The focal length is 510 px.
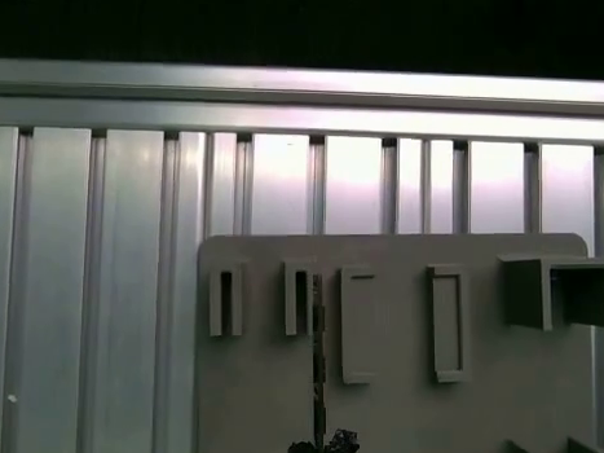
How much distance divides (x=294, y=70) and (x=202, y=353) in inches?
6.32

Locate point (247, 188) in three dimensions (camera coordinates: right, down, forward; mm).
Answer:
(-30, -20, 279)

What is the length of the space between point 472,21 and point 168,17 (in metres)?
0.647

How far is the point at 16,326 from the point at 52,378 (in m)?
0.034

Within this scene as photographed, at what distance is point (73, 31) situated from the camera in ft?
3.471

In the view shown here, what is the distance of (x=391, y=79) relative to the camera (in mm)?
288

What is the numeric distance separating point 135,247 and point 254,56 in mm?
893

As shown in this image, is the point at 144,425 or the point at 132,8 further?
the point at 132,8

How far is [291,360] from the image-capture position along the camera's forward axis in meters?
0.265

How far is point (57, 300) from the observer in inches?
10.43

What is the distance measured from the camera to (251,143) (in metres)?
0.284

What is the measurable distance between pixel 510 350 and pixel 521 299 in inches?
1.30

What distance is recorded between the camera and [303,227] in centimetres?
27.6

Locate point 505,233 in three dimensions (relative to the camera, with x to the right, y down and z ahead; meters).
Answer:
(0.110, 0.004, 0.280)

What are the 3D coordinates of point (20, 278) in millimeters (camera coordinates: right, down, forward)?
(-150, 28, 265)

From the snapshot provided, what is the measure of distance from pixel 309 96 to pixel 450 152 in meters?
0.083

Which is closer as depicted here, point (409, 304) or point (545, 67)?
point (409, 304)

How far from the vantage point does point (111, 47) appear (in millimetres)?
1066

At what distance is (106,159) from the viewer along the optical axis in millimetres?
274

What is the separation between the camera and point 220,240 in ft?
0.884

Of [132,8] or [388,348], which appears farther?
[132,8]
